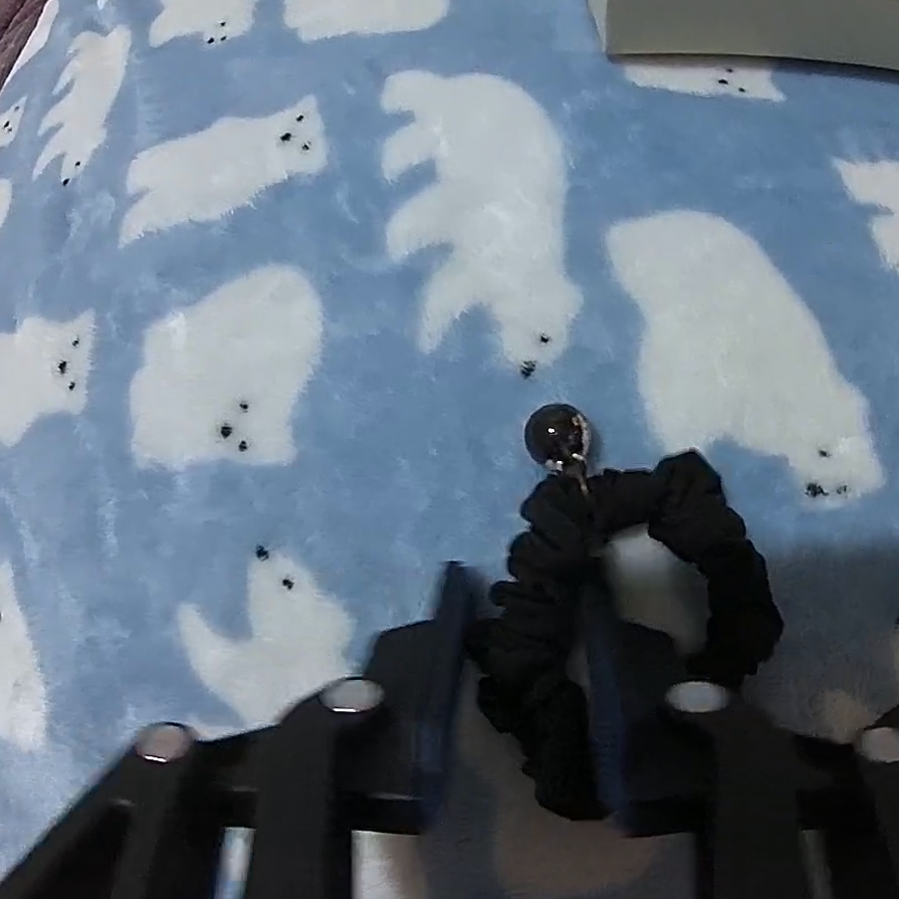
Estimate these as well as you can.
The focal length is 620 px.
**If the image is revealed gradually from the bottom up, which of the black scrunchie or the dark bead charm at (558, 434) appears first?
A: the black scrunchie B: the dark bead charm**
A

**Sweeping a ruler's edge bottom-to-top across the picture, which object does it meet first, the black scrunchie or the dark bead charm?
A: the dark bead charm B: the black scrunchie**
B

